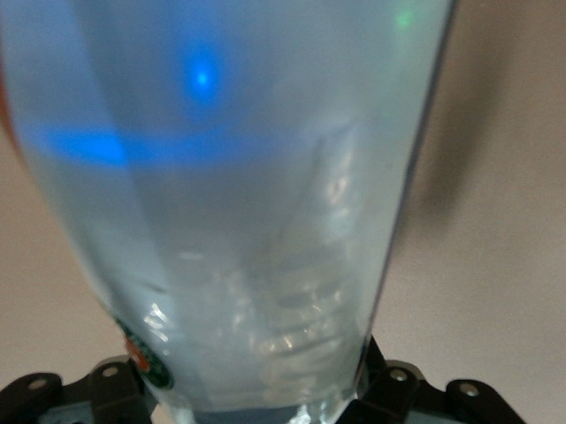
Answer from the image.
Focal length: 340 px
Q1. How far from the camera would you say the can at [256, 220] is?
A: 45.4 cm
B: 22.4 cm
C: 92.1 cm
D: 11.1 cm
A1. D

Q2. How far from the camera would you say the point at [85, 131] is?
A: 10.0 cm
B: 21.5 cm
C: 46.7 cm
D: 4.6 cm
A2. A

Q3. How far from the camera would you say the point at [57, 264] is?
A: 4.1 cm
B: 2.1 cm
C: 7.8 cm
D: 14.9 cm
A3. D

Q4. How far from the camera would you say the point at [487, 123] is?
A: 20.3 cm
B: 11.1 cm
C: 37.3 cm
A4. B

Q5. How far from the camera would you say the point at [209, 341] is?
A: 7.8 cm
B: 12.1 cm
C: 18.7 cm
A5. B

Q6. How far from the camera would you say the point at [450, 232] is?
A: 53.0 cm
B: 27.3 cm
C: 102.7 cm
D: 14.1 cm
A6. D

Q7. does the point at [196, 267] exceed 30 cm in distance from the camera
A: No
B: Yes
A7. A

